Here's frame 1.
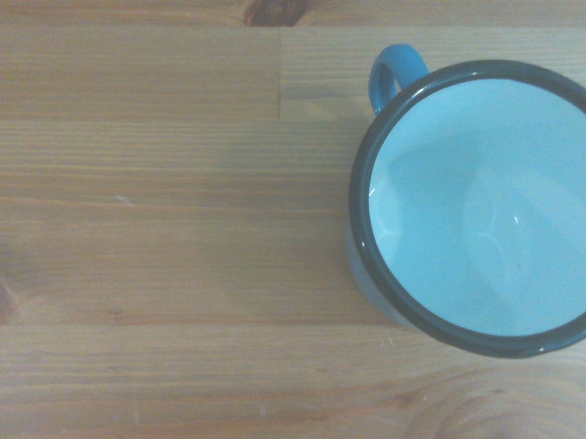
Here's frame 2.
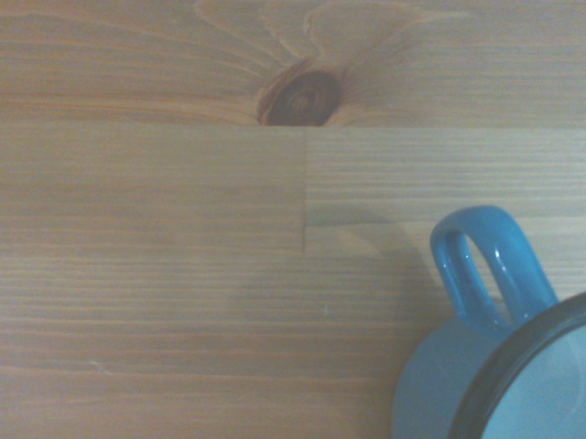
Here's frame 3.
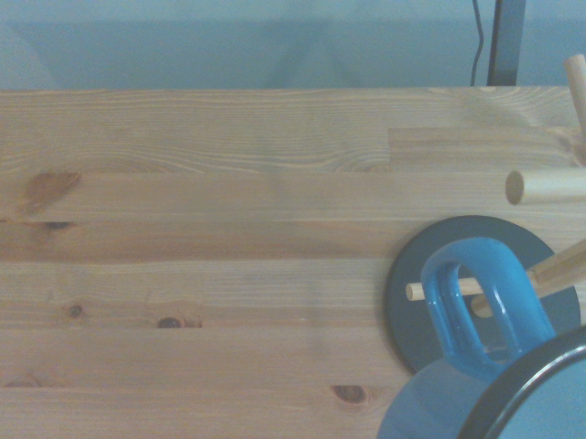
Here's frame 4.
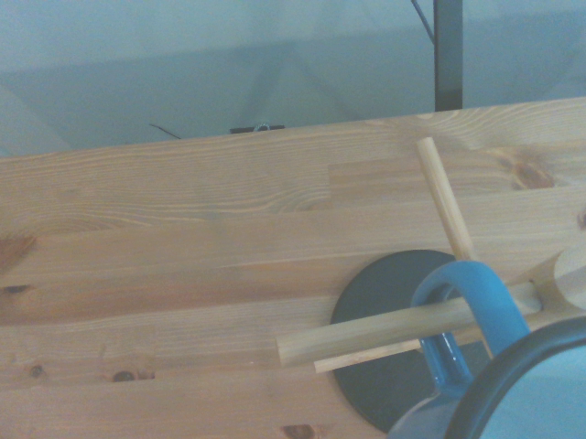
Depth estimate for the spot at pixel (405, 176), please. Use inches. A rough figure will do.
21 inches

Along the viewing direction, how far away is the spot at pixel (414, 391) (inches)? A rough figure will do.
18 inches

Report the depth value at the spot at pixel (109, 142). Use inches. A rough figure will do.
47 inches

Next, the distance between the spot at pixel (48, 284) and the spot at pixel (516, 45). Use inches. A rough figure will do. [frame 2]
7 inches

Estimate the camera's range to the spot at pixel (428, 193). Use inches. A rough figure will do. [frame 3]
20 inches

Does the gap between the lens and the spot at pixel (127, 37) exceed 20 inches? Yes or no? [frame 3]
Yes

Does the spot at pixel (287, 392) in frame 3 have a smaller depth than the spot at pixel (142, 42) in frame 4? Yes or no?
Yes

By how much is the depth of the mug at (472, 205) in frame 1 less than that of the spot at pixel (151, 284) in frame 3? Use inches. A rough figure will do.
9 inches

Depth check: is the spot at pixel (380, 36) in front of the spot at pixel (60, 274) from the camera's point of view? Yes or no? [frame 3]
No

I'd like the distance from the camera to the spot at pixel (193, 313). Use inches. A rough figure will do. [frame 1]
9 inches

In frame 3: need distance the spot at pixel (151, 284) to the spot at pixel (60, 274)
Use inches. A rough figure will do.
3 inches

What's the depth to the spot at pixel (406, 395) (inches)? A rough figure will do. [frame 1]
9 inches

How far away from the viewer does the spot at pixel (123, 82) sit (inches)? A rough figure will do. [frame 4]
39 inches

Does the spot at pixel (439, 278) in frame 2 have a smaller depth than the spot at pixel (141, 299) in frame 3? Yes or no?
Yes

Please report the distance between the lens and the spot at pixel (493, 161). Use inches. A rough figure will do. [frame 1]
9 inches

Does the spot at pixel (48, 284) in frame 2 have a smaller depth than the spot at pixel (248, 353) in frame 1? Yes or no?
Yes

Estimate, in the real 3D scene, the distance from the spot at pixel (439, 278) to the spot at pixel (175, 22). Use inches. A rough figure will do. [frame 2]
5 inches

